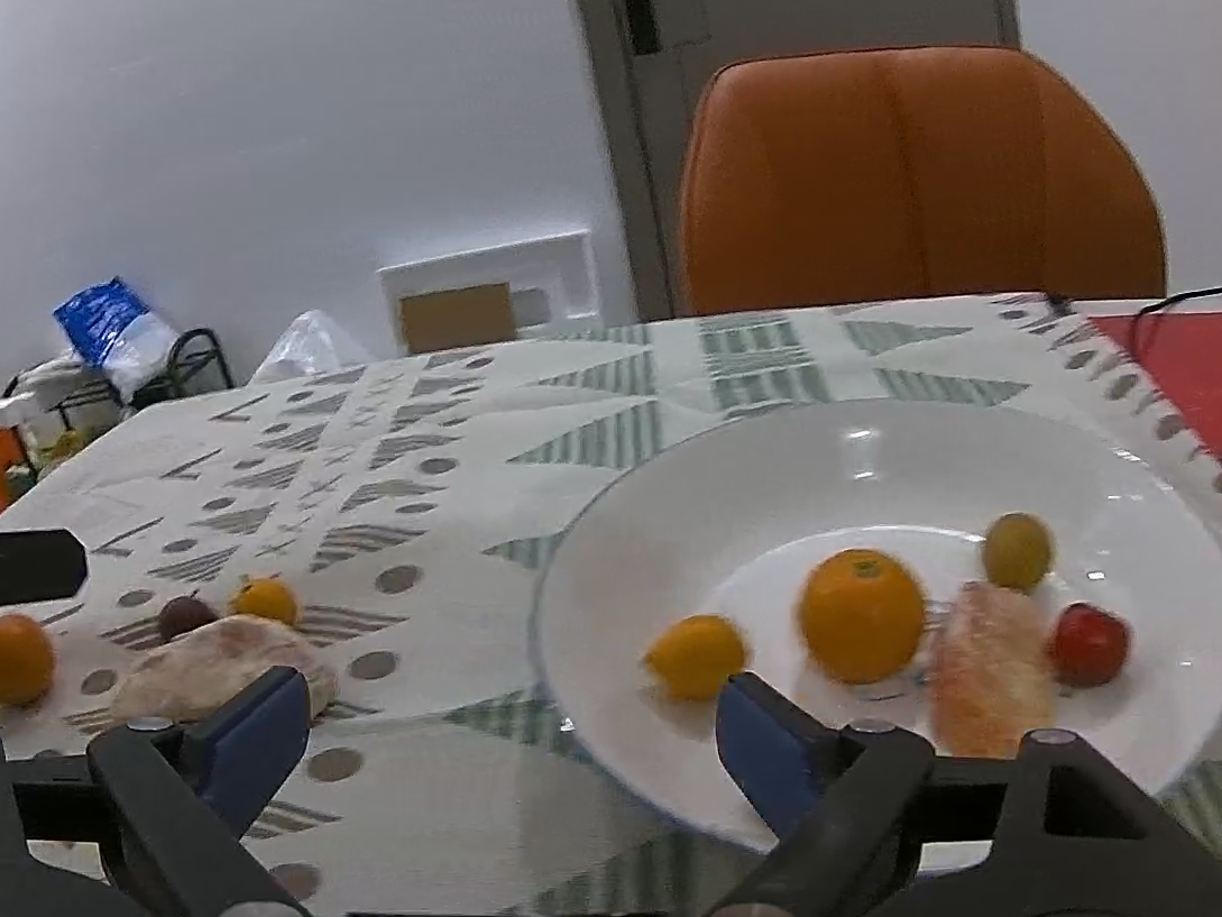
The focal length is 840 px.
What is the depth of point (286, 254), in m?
1.871
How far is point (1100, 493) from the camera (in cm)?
23.1
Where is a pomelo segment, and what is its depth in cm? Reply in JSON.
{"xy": [991, 674], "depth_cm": 19.0}
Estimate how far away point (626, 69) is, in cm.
153.2
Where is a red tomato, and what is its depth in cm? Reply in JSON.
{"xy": [1092, 642], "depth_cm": 18.7}
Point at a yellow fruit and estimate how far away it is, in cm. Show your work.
Pixel: (696, 657)
Opposite edges: (661, 689), (734, 624)
Apparent size = √((734 - 661)² + (689 - 624)²) = 98 px
Physical size ≈ 2.7 cm
Distance = focal length · physical size / apparent size = 840 · 2.7 / 98 = 23.1 cm
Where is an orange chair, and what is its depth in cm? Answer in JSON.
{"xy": [924, 180], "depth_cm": 69.5}
